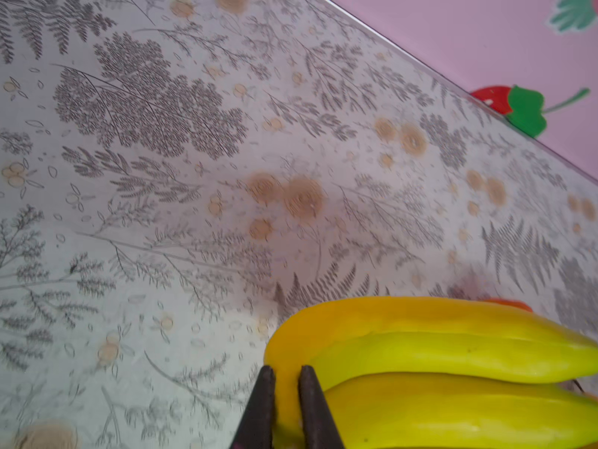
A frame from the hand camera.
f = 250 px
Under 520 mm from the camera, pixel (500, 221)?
Yes
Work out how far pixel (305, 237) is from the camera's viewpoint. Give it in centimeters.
23.9 cm
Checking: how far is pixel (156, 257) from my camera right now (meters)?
0.193 m
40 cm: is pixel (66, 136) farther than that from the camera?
No
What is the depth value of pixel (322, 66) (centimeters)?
28.6 cm
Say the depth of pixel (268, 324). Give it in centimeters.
21.2 cm
